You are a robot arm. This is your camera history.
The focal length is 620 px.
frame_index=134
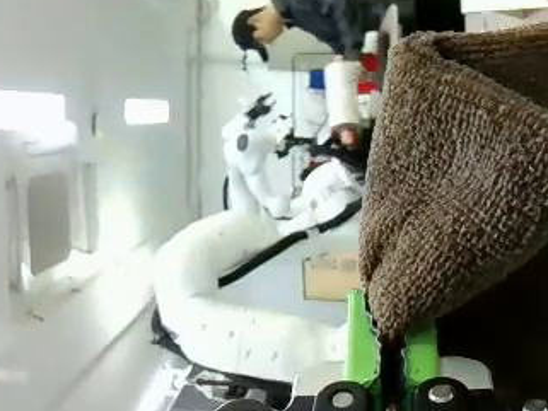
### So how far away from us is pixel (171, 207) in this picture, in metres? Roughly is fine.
5.5

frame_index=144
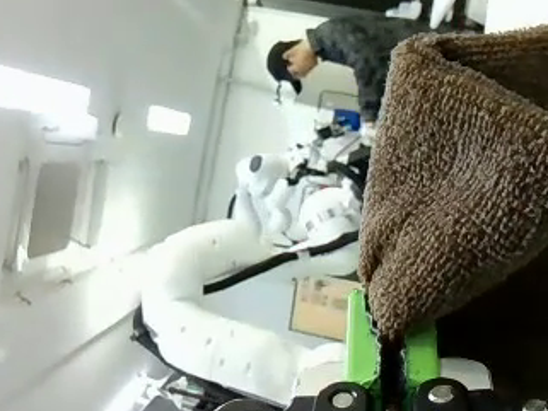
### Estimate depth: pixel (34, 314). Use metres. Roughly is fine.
3.2

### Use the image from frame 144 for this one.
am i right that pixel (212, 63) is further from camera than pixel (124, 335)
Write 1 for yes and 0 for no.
1

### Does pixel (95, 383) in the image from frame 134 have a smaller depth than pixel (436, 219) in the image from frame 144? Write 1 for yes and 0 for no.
0

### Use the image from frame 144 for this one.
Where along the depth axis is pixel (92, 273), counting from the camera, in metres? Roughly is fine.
3.9

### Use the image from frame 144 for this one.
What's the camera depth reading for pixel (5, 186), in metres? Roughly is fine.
2.7

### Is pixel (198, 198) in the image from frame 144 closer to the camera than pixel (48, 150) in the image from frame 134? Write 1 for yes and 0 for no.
0

